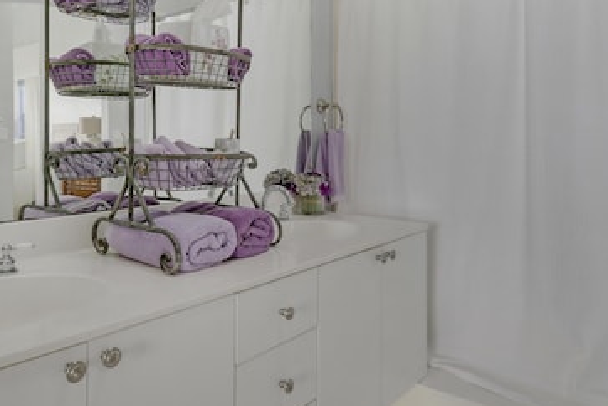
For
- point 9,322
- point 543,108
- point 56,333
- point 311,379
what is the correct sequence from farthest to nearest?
point 543,108 → point 311,379 → point 9,322 → point 56,333

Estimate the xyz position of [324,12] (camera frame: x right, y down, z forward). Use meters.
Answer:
(0.09, -0.83, 2.21)

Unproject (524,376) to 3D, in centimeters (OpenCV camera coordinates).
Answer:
(77, 60, 197)

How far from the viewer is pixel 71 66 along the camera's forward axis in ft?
4.42

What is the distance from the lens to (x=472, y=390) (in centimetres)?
203

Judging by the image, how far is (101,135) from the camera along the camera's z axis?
147 cm

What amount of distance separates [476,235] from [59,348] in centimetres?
156

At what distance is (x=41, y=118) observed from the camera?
132 centimetres

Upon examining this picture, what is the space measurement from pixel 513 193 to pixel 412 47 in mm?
678

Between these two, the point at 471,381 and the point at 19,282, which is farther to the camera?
the point at 471,381

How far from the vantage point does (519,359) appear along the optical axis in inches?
77.6

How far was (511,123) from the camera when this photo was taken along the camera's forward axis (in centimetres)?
190

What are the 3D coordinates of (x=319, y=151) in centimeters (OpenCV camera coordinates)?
(6, -22, 217)

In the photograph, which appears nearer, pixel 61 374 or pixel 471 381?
pixel 61 374

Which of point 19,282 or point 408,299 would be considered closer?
point 19,282

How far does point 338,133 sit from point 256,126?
0.35 meters

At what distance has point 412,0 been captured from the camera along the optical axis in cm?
204

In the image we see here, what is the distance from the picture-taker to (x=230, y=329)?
3.82ft

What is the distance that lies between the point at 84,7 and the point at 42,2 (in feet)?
0.35

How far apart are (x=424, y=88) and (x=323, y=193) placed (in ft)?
1.92

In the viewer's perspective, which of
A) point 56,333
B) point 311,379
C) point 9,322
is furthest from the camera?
point 311,379

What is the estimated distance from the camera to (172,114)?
164 centimetres

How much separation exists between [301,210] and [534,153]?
89cm
